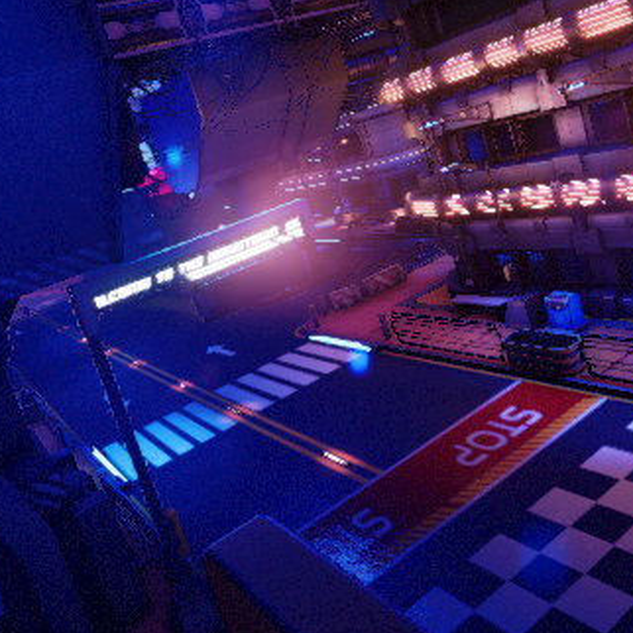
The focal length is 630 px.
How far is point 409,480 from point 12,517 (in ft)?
30.2

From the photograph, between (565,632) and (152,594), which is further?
(152,594)

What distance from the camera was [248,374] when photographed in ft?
86.8

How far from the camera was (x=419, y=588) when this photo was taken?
12.8 metres

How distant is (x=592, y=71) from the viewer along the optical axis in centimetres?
1810

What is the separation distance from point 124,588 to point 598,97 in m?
18.1

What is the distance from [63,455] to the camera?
1595 centimetres

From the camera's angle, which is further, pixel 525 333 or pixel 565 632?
pixel 525 333

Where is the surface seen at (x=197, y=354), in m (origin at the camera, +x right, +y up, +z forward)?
(-6.05, -1.77, 31.18)

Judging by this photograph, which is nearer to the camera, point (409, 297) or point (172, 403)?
point (172, 403)

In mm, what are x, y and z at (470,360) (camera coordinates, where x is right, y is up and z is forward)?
(4842, -1287, 21270)

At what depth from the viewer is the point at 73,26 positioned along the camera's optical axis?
29.6ft

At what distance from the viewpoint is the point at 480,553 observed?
13.3 m

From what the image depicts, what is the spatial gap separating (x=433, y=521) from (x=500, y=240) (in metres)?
12.2

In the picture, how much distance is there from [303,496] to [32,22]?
1271cm

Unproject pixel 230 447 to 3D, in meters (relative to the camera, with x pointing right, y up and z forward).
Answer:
(-2.86, -4.07, 20.59)

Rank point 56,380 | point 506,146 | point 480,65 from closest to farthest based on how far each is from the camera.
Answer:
point 480,65, point 506,146, point 56,380

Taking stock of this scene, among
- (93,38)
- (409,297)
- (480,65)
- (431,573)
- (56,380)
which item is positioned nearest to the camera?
(93,38)

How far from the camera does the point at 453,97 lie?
22.5 m

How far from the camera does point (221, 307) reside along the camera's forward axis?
1249cm

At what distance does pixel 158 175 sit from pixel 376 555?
109 ft

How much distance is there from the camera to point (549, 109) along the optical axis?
19586 mm

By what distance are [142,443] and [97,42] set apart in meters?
16.5
